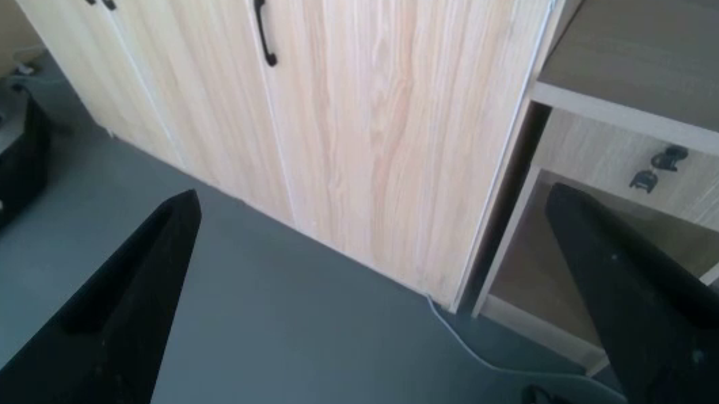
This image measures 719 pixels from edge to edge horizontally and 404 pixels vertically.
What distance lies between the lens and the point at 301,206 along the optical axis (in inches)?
41.10

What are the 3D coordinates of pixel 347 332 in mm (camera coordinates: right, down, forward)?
(-30, 327, 1081)

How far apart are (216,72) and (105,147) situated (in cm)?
93.2

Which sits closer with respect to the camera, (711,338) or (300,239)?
(711,338)

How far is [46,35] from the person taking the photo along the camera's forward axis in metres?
1.116

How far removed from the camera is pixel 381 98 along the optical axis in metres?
0.679

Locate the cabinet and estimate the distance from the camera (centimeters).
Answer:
(413, 105), 66.0 centimeters

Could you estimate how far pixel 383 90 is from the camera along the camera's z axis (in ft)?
2.192

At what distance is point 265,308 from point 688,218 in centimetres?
89.4

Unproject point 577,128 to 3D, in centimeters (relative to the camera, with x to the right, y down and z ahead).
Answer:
(26.7, -9.0, 56.5)

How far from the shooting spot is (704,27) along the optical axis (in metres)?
0.601

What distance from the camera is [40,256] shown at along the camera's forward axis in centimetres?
121.6

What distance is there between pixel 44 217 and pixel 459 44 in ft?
4.501

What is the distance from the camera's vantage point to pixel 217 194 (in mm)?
1379

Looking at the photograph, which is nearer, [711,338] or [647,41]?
[711,338]

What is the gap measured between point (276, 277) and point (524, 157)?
2.430 feet

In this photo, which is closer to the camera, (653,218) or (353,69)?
(353,69)

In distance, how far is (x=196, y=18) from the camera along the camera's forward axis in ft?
2.528
